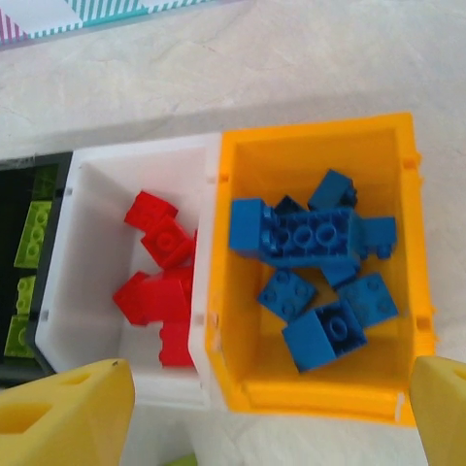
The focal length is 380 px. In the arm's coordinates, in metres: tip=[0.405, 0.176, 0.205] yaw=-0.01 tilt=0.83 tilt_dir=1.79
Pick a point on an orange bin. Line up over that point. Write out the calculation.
Orange bin: pixel (316, 137)
Where the gripper would land: (334, 371)
Offset right in the picture ≈ 0.004 m
Offset up in the picture ≈ 0.139 m
Picture right, in the arm's axes = (cos(yaw), sin(yaw)) = (cos(-0.01), sin(-0.01)) = (1.000, -0.010)
Picture up, in the arm's axes = (-sin(yaw), cos(yaw)) = (0.010, 1.000)
Move = offset right × picture right + offset up × picture up = 0.004 × (1.000, -0.010) + 0.139 × (0.010, 1.000) = (0.005, 0.139) m
New position = tip + move = (0.405, 0.176) + (0.005, 0.139) = (0.410, 0.315) m
Distance to move = √(0.005² + 0.139²) = 0.139 m
Lined up before the move (within 0.02 m)? 0.139 ≥ 0.02, so no
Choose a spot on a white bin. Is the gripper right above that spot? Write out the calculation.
White bin: pixel (144, 155)
Where the gripper would land: (334, 371)
Offset right in the picture ≈ -0.119 m
Offset up in the picture ≈ 0.147 m
Picture right, in the arm's axes = (cos(yaw), sin(yaw)) = (cos(-0.01), sin(-0.01)) = (1.000, -0.010)
Picture up, in the arm's axes = (-sin(yaw), cos(yaw)) = (0.010, 1.000)
Move = offset right × picture right + offset up × picture up = -0.119 × (1.000, -0.010) + 0.147 × (0.010, 1.000) = (-0.118, 0.148) m
New position = tip + move = (0.405, 0.176) + (-0.118, 0.148) = (0.287, 0.324) m
Distance to move = √((-0.118)² + 0.148²) = 0.189 m
Lined up (within 0.02 m)? 0.189 ≥ 0.02, so no
